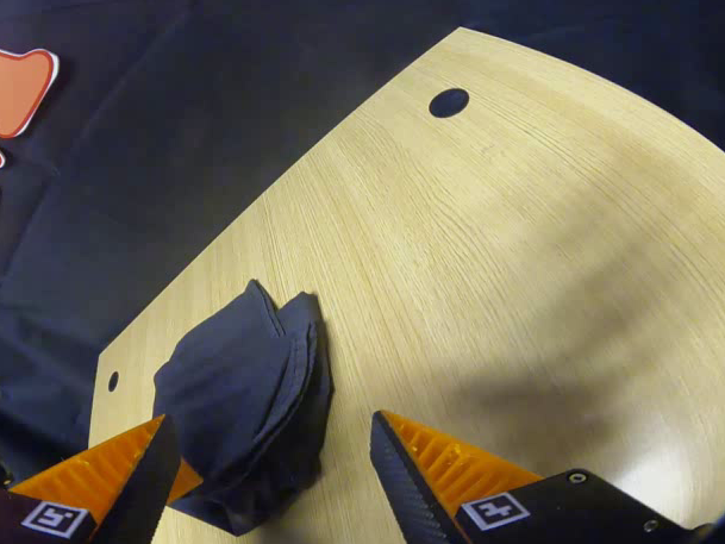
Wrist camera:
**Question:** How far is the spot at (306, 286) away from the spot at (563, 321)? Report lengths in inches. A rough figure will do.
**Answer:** 11

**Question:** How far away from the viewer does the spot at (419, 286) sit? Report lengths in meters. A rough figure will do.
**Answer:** 0.33

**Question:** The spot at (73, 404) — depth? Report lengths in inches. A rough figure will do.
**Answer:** 33

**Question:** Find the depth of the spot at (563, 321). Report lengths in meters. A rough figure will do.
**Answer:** 0.24

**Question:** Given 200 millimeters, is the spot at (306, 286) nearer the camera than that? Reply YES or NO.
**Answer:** NO

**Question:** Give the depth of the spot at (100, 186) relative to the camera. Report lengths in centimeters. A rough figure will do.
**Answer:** 42

